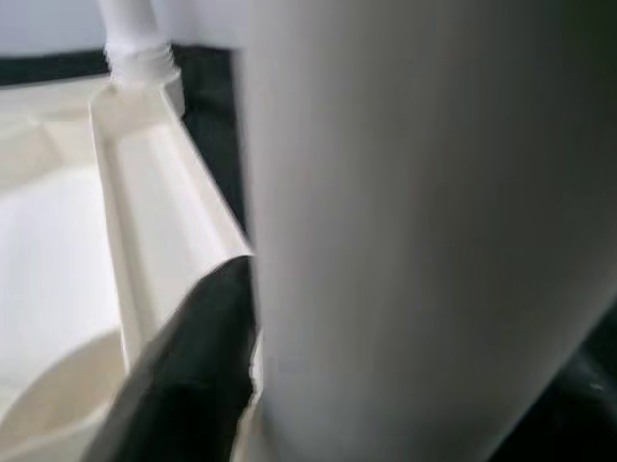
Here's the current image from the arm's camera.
1. Find the distance between the surface at (202, 300) and the surface at (336, 190). Answer in inches.
1.4
2. Out of the surface at (336, 190) and the surface at (114, 51), which is closer in?
surface at (336, 190)
3. Please compute the straight-line distance between the surface at (468, 233) and the surface at (229, 273). Answer in inches.
1.8
4. Compute the depth of the surface at (202, 300) in camera coordinates. Answer in inches.
2.8
5. Out of the surface at (229, 273) and the surface at (468, 233), which one is the farther away?
surface at (229, 273)
6. How far away does the surface at (502, 260) sit from the point where this was shot, in inches?
1.9
